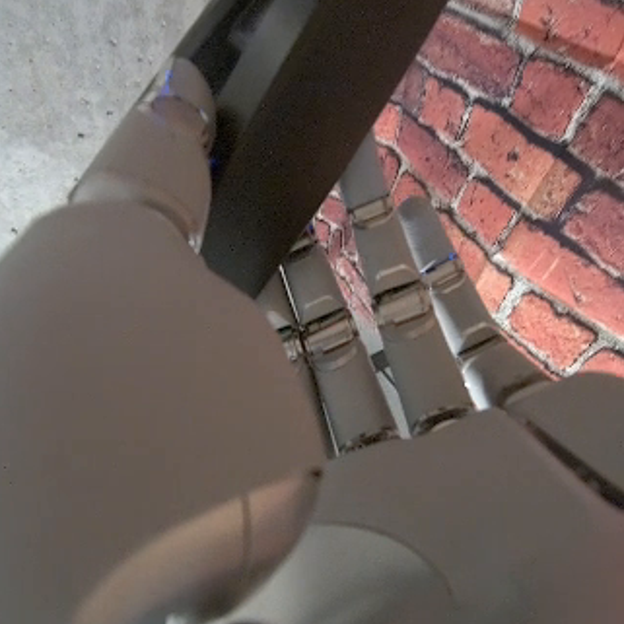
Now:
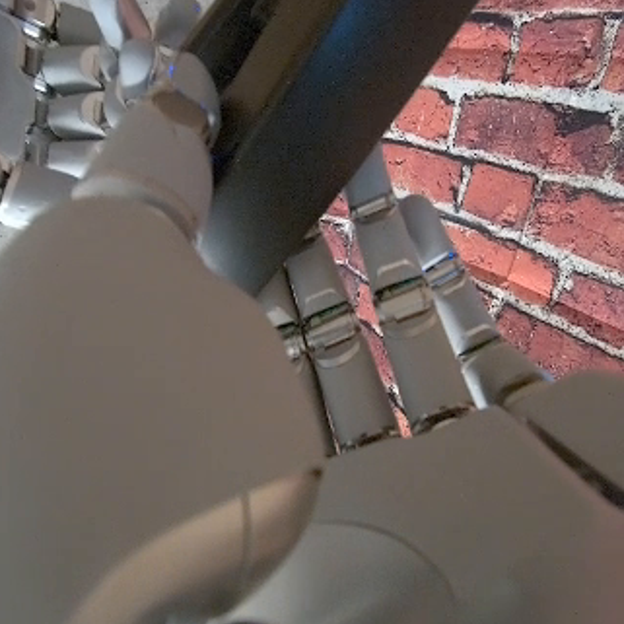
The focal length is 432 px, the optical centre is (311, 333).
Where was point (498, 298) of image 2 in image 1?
[597, 84]
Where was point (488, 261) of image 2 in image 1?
[595, 34]
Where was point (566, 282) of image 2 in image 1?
out of view
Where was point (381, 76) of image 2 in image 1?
moved
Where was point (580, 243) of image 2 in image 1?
out of view
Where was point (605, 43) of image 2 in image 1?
out of view
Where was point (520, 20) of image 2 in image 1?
out of view
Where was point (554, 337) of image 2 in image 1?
out of view
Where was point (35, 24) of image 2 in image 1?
out of view
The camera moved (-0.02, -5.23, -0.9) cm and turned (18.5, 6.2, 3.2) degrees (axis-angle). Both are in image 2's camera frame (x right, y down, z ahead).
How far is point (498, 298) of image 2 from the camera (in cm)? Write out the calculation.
Match in image 1: (597, 84)
Lens distortion: small, but non-square pixels can throw off triangulation
Estimated depth ≈ 54.5 cm
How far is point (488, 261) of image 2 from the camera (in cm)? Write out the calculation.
Match in image 1: (595, 34)
Lens distortion: small, but non-square pixels can throw off triangulation
Estimated depth ≈ 54.9 cm
